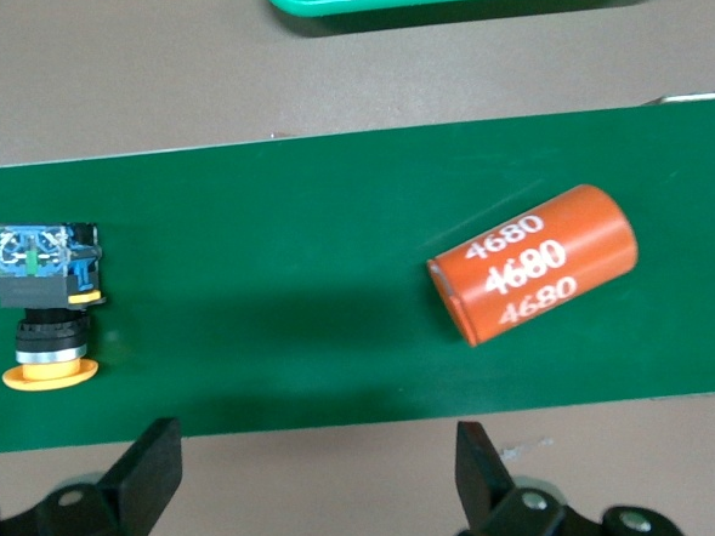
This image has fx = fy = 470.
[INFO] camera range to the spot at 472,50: 288 mm
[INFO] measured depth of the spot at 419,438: 323 mm
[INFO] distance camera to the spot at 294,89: 292 mm
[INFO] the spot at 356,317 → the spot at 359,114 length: 133 mm
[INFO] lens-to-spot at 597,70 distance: 290 mm
